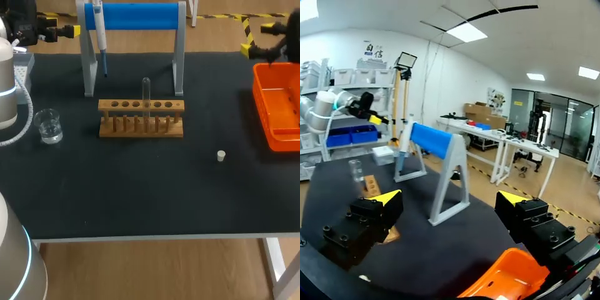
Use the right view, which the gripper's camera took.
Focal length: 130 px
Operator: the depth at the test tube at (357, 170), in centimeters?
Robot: ~47.5 centimeters.
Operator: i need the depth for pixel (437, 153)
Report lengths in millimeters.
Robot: ~366 millimeters.
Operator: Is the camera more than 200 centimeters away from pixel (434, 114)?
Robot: Yes.
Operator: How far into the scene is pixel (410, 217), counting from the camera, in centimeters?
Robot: ~37.9 centimeters.
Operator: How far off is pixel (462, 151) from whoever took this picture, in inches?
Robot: ~13.4 inches.
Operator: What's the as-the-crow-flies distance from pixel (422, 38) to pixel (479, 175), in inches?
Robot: ~121.8 inches.
